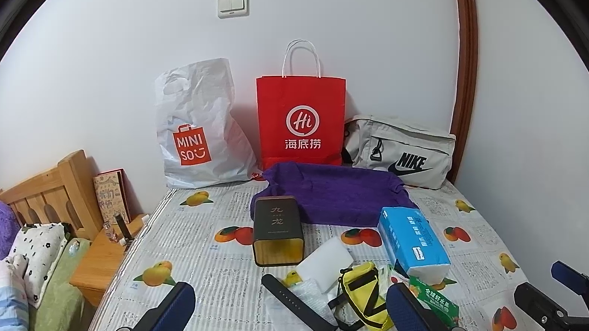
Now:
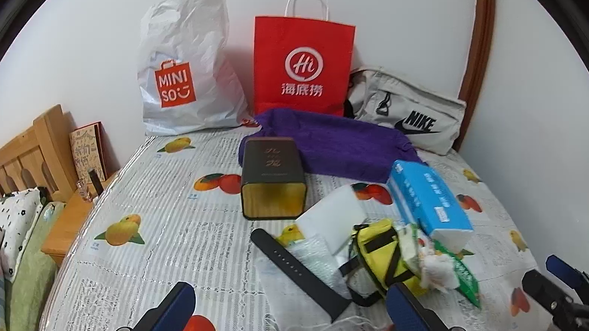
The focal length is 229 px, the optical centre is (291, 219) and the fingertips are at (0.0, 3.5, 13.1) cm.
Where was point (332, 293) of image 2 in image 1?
[323, 322]
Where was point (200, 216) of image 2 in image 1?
[221, 264]
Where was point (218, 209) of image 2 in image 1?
[235, 258]
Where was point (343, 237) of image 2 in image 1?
[333, 278]
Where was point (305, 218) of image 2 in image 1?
[302, 266]
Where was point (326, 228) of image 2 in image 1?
[318, 273]
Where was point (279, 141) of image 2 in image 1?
[282, 200]
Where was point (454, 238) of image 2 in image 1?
[430, 272]
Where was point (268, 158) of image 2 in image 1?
[273, 217]
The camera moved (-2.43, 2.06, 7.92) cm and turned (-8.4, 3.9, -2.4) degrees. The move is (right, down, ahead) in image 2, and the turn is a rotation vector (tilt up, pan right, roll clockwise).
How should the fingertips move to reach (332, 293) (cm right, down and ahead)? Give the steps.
In image 1: (323, 322)
Lens distortion: small
With the camera's turn undone = (323, 322) rotated by (8.4, -3.9, 2.4) degrees = (303, 284)
Shift in x = 303 - 332 = -29 px
Pixels from centre = 303 - 291 = 12 px
Depth = (focal length * move right - pixels from centre * move ahead) / shift = (229 * (-2.43) - 12 * 7.92) / (-29) = (-556.47 - 95.04) / (-29) = -651.51 / (-29) = 22.5 cm
Right of the camera ~ 4.2 cm
Down from the camera ~ 7.7 cm
From the fingertips = (right, down, depth) - fingertips = (4.2, 7.7, 22.5) - (0.0, 3.5, 13.1) = (4.2, 4.2, 9.4) cm
Between the fingers? no
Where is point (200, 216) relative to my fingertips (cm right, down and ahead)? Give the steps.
In image 1: (221, 264)
Lens distortion: too large to triangulate
Depth ~ 29.9 cm
Right of the camera ~ -12.5 cm
Down from the camera ~ -0.3 cm
From the fingertips = (right, down, depth) - fingertips = (-12.5, -0.3, 29.9) - (0.0, 3.5, 13.1) = (-12.5, -3.8, 16.8) cm
Between the fingers? no
